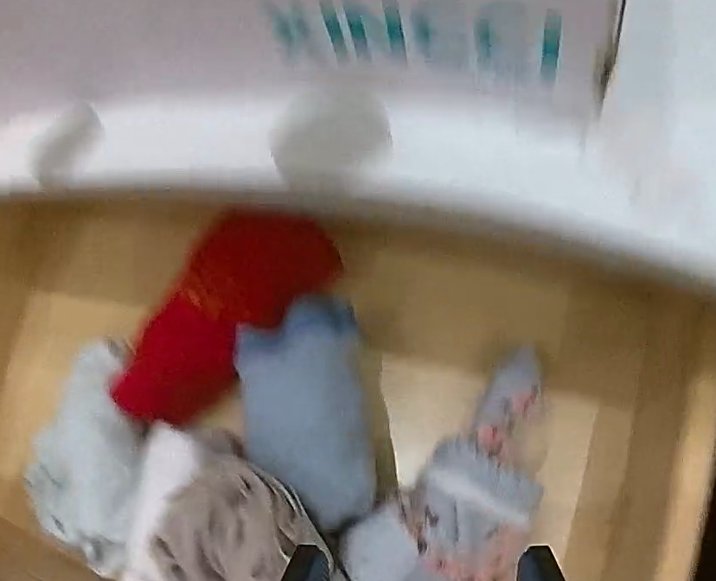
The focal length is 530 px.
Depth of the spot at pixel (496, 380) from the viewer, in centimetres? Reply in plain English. The depth of the spot at pixel (496, 380) is 23 cm.
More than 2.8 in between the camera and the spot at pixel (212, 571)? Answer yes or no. Yes.
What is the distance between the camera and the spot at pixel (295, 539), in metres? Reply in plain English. The distance from the camera to the spot at pixel (295, 539) is 0.17 m.
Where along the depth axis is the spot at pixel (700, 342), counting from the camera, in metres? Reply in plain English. The spot at pixel (700, 342) sits 0.16 m from the camera.
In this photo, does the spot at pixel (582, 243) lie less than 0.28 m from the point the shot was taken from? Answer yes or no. Yes.
